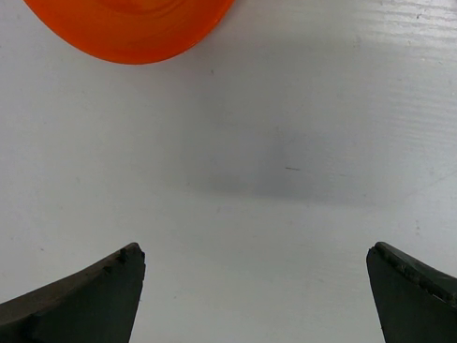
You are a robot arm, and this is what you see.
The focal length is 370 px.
Operator: What distance is the orange plate @ [123, 7] from the robot's fingertips (centimeters)?
Robot: 16.2 centimetres.
